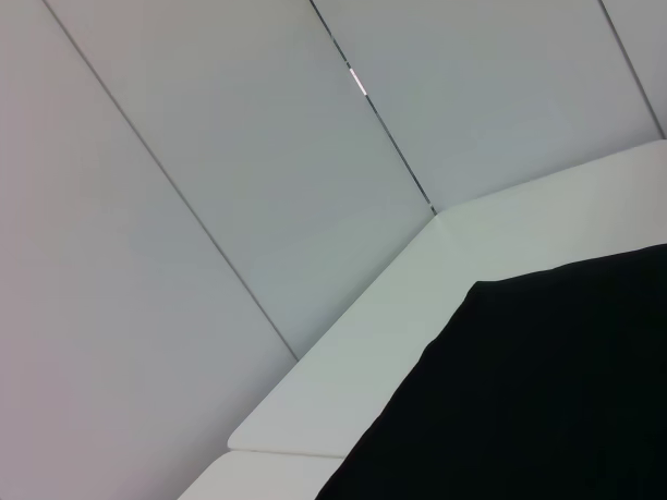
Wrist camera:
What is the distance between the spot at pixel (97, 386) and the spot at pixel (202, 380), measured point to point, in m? 0.140 m
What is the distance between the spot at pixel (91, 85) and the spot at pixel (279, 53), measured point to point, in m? 0.303 m
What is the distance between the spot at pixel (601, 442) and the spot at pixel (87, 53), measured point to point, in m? 0.756 m
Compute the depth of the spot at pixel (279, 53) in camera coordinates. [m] 1.043 m
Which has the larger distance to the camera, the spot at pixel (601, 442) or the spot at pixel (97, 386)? the spot at pixel (97, 386)
